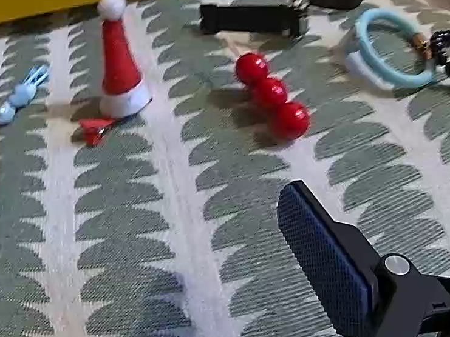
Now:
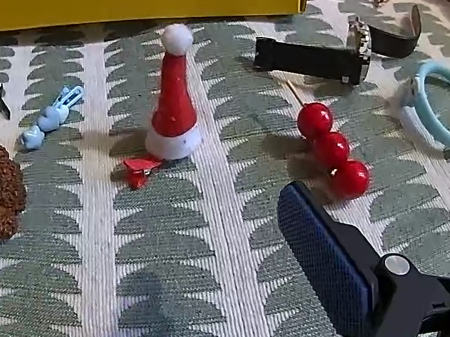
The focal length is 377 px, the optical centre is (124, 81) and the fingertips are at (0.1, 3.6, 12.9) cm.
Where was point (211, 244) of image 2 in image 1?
[159, 189]
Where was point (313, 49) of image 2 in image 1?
[251, 8]
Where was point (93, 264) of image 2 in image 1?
[56, 215]
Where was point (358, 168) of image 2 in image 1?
[296, 108]
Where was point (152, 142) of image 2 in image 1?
[104, 104]
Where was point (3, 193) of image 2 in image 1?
out of view
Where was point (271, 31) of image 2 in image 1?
out of view
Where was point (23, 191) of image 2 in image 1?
out of view
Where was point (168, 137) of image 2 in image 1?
[114, 95]
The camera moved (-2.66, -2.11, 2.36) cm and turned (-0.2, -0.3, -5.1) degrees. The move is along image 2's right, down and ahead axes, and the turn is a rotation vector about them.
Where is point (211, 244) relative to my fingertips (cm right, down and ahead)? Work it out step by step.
In image 1: (159, 189)
Lens distortion: too large to triangulate
Depth by eye ≈ 16.1 cm
Right of the camera ≈ 4.0 cm
Down from the camera ≈ 7.6 cm
From the fingertips = (right, down, depth) - fingertips = (4.0, 7.6, 16.1) - (0.1, 3.6, 12.9) = (3.9, 4.0, 3.2) cm
Between the fingers? no
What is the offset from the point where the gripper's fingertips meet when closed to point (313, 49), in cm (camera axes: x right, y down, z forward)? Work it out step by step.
In image 1: (251, 8)
Lens distortion: too large to triangulate
Depth by eye ≈ 20.4 cm
Right of the camera ≈ 11.2 cm
Down from the camera ≈ -1.9 cm
From the fingertips = (right, down, depth) - fingertips = (11.2, -1.9, 20.4) - (0.1, 3.6, 12.9) = (11.1, -5.5, 7.5) cm
Between the fingers? no
